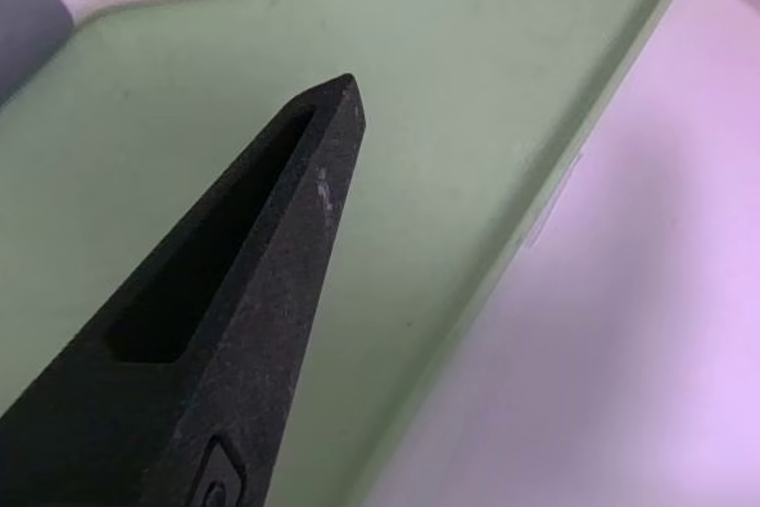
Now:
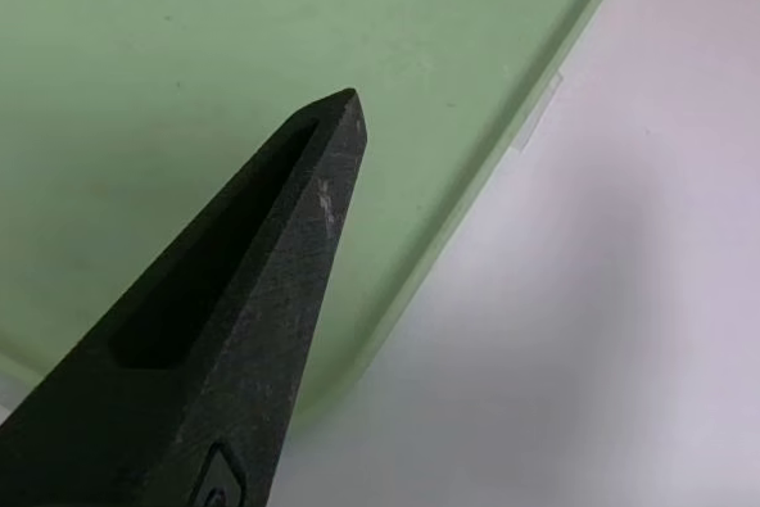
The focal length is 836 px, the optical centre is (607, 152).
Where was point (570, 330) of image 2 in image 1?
[578, 461]
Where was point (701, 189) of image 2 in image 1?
[732, 284]
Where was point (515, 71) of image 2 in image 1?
[528, 147]
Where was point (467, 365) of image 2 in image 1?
out of view
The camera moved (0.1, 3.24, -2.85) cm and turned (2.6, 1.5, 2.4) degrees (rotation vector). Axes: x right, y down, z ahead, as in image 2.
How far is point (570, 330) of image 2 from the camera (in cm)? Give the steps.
Match in image 1: (578, 461)
Lens distortion: small
Corrected for the turn = (578, 461) rotated by (-2.6, -1.5, -2.4) degrees = (569, 507)
Shift in y = 507 − 330 = 177 px
Pixels from centre = 507 − 152 = 355 px
Depth = (focal length × move down − pixels from centre × move ahead) / shift = (836 × 3.24 − 355 × (-2.85)) / 177 = (2708.64 − (-1011.75)) / 177 = 3720.39 / 177 = 21.0 cm
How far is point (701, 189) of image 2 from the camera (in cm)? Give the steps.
Match in image 1: (732, 284)
Lens distortion: small
Corrected for the turn = (732, 284) rotated by (-2.6, -1.5, -2.4) degrees = (717, 318)
Shift in y = 318 − 189 = 129 px
Pixels from centre = 318 − 152 = 166 px
Depth = (focal length × move down − pixels from centre × move ahead) / shift = (836 × 3.24 − 166 × (-2.85)) / 129 = (2708.64 − (-473.1)) / 129 = 3181.74 / 129 = 24.7 cm
